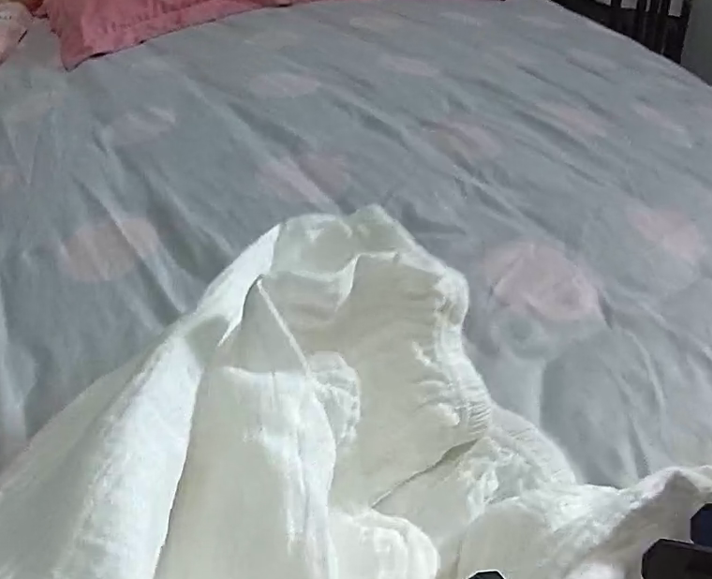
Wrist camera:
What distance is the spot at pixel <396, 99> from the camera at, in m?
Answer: 0.531 metres, roughly.
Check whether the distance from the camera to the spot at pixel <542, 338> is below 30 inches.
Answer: yes
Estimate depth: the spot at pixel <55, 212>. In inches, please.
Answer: It's about 15.1 inches away.
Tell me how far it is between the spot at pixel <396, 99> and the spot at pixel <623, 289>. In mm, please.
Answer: Around 287 millimetres, point to point.
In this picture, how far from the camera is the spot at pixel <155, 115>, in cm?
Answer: About 50.1 centimetres from the camera.
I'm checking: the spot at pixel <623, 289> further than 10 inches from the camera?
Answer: yes
